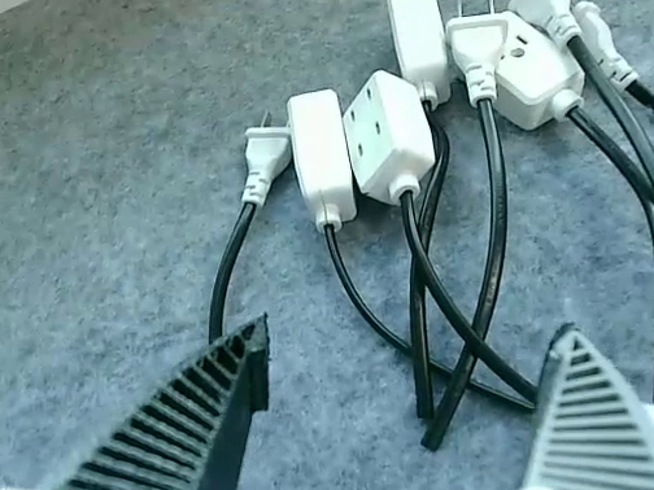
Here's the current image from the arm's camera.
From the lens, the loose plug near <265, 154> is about 9.6 in away.
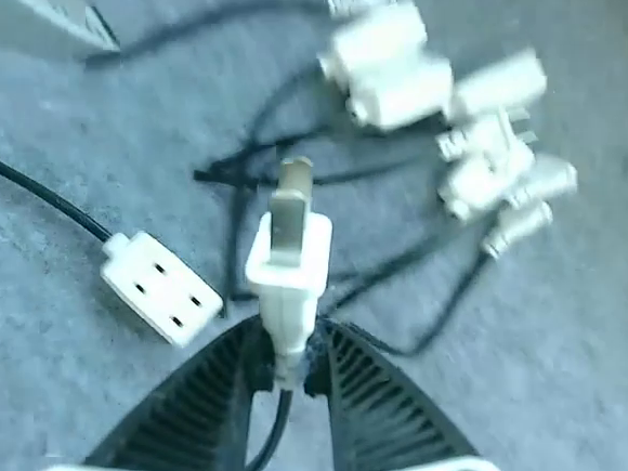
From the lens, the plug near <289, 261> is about 3.7 in away.
